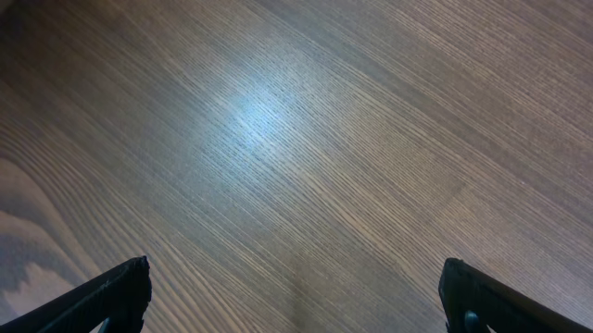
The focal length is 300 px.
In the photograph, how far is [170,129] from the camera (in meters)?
0.293

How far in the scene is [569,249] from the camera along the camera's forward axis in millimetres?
261

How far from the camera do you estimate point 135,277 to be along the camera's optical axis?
0.287ft

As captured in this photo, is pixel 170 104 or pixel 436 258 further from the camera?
pixel 170 104

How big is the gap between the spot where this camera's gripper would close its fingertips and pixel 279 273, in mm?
189

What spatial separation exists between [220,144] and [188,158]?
34 millimetres

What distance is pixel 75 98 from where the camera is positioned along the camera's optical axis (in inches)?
11.90

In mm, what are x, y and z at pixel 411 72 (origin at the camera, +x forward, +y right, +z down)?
(287, 109, -91)

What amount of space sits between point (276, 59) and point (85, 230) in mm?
249

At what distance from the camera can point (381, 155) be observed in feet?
0.917

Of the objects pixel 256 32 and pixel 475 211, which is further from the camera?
pixel 256 32

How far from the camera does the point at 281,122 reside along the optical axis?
28.8cm

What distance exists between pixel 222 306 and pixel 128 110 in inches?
8.30

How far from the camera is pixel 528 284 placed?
260 millimetres

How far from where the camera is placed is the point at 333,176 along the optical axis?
0.280 m

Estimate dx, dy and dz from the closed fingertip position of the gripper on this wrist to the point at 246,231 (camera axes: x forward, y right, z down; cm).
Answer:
(18.3, -4.7, 2.6)

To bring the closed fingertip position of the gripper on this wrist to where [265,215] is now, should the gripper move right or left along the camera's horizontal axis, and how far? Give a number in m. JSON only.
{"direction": "left", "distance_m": 0.029}

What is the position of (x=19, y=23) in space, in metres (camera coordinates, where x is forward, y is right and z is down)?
(0.315, -0.293, -0.152)

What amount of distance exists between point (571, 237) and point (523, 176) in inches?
2.56

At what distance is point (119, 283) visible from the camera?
0.260ft

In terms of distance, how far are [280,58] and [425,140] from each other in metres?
0.159

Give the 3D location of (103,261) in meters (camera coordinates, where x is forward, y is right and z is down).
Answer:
(0.283, -0.185, 0.089)

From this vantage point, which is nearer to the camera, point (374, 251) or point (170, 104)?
point (374, 251)

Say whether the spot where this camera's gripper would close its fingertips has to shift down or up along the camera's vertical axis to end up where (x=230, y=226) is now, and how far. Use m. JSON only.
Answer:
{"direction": "down", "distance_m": 0.021}

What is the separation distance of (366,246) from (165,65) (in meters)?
0.263
